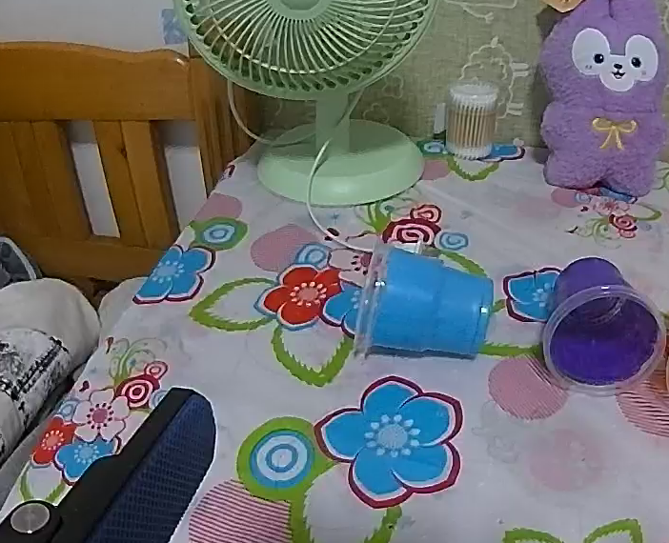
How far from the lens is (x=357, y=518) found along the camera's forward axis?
293 mm

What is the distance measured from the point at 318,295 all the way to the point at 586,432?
0.717 ft

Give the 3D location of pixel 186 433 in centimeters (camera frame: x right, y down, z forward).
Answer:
(-2.9, 3.1, 10.6)

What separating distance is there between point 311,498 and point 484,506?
9.3 cm

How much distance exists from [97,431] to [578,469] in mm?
293

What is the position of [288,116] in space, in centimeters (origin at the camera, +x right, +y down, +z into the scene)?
(-6.0, -18.6, 69.7)

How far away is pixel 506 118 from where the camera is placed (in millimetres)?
642

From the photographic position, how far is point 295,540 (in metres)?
0.284

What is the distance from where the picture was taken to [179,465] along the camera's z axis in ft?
0.340

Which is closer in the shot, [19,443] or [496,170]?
[19,443]

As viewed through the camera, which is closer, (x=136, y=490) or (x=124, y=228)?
(x=136, y=490)

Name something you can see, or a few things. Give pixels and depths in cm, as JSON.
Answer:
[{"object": "green desk fan", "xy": [311, 20], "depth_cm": 41.4}]

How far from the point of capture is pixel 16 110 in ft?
2.411

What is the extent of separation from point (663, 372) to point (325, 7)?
360 millimetres

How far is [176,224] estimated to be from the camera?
0.813 meters

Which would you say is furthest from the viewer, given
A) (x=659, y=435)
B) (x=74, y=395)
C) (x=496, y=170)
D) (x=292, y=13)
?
(x=496, y=170)

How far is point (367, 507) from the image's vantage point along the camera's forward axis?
0.298 m

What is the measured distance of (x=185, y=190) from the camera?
0.783 m
